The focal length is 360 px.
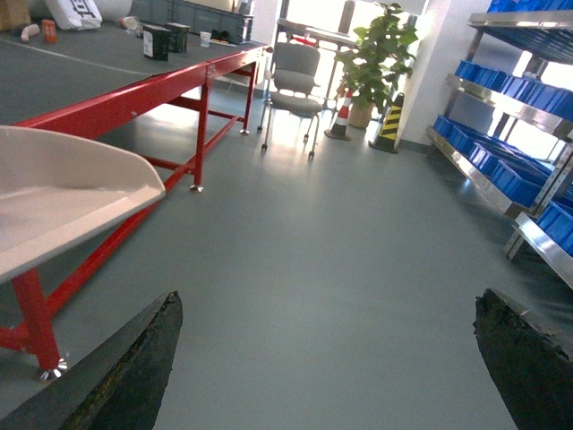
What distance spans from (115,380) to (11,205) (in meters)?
0.310

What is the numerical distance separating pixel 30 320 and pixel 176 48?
1562 millimetres

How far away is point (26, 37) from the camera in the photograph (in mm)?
1395

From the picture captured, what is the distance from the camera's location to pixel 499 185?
2.604 meters

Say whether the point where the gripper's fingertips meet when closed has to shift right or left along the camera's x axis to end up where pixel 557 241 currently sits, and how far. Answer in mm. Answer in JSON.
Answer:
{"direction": "right", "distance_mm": 1443}

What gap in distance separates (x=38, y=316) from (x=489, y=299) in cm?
125.9

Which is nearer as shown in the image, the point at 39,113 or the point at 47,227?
the point at 47,227

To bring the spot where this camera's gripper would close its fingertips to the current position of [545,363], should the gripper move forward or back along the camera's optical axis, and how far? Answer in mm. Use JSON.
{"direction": "back", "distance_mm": 27}

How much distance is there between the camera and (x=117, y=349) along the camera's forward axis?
75 mm

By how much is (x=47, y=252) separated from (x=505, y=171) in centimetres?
291.7

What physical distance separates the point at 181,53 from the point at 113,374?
2.259 metres

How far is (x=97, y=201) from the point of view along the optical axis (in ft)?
1.023

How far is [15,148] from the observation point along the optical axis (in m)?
0.310

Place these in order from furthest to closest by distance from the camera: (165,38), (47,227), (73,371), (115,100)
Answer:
(165,38) > (115,100) > (47,227) > (73,371)

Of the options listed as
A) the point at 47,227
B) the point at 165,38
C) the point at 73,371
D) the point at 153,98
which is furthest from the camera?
the point at 165,38

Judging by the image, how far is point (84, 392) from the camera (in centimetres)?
6.4

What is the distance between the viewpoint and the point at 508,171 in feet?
8.375

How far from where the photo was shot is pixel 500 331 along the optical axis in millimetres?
88

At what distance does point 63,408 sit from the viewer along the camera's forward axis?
61 millimetres

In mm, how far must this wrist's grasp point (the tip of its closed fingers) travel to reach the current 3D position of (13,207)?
313

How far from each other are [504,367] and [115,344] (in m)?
0.090

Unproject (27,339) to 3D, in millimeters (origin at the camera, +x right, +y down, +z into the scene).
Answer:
(-845, 366, 1132)

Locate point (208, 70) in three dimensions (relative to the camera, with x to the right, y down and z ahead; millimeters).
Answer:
(-465, -836, 1947)

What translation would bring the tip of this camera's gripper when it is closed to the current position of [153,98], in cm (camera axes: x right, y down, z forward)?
(-54.6, -50.6, 127.0)

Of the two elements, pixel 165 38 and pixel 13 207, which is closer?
pixel 13 207

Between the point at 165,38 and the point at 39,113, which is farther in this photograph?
the point at 165,38

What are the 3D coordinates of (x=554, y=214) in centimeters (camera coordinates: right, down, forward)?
(148.9, -5.3, 203.7)
